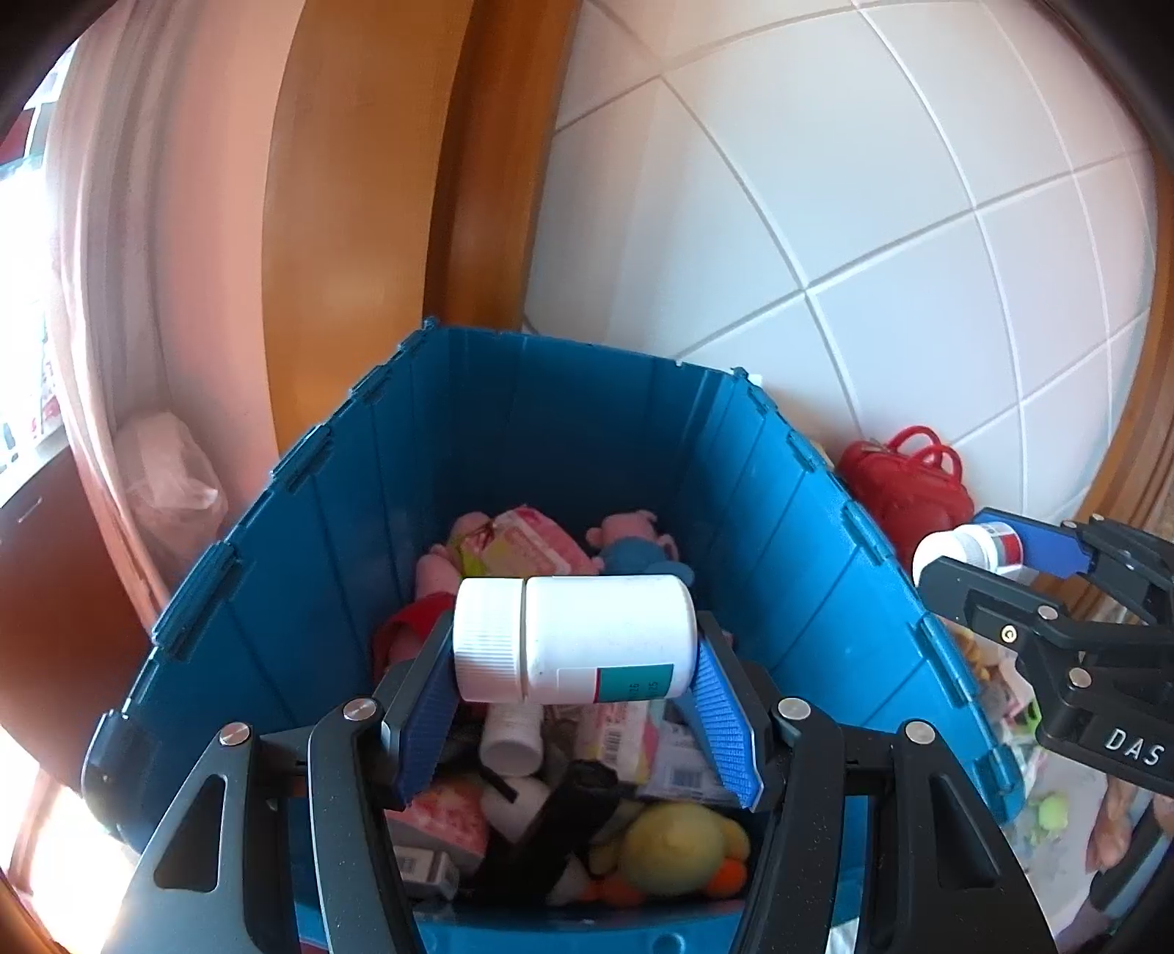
* **lens-to-white bottle seen at x=552, y=641 distance:** 97 mm.
* **range to the blue container seen at x=491, y=422:** 575 mm.
* **the white bottle seen at x=552, y=641 width estimate:** 31 mm.
* **est. distance the white bottle seen at x=552, y=641 to the blue container seen at x=491, y=422:** 507 mm.
